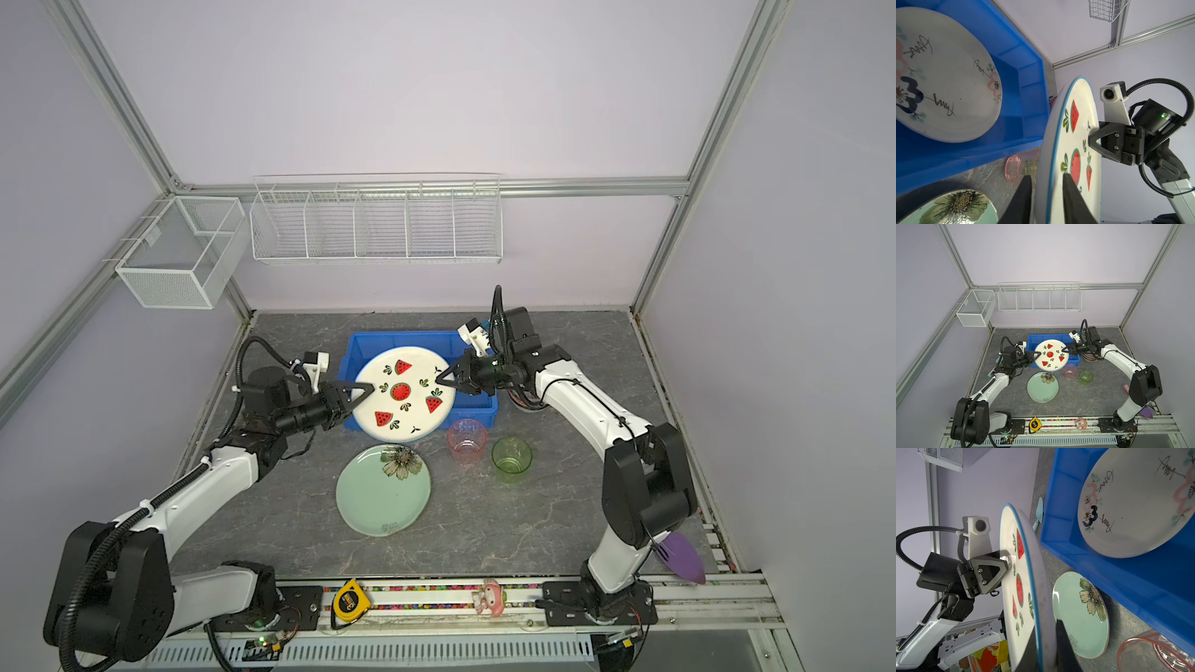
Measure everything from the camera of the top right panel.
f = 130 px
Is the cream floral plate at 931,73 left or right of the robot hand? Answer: left
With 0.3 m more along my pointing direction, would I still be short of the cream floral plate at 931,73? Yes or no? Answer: no
